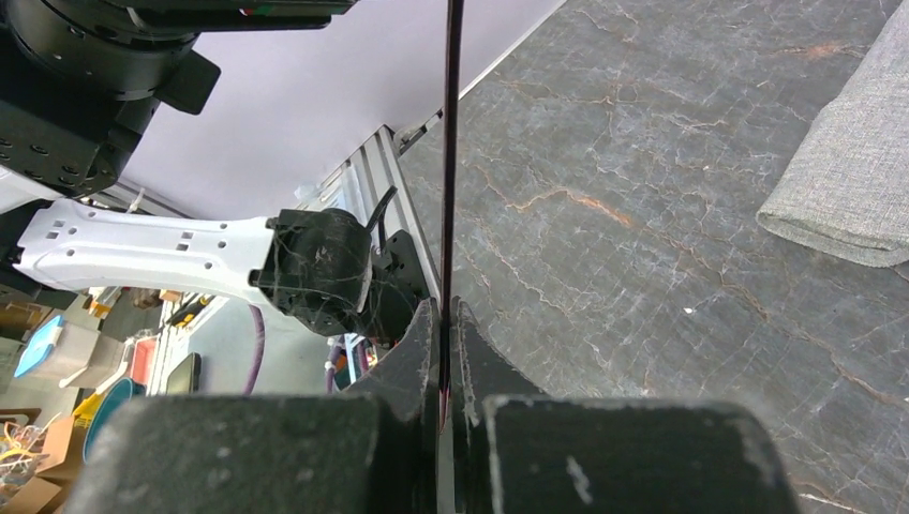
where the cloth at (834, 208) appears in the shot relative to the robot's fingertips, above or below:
above
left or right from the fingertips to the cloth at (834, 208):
right
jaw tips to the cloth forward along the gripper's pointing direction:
93 millimetres
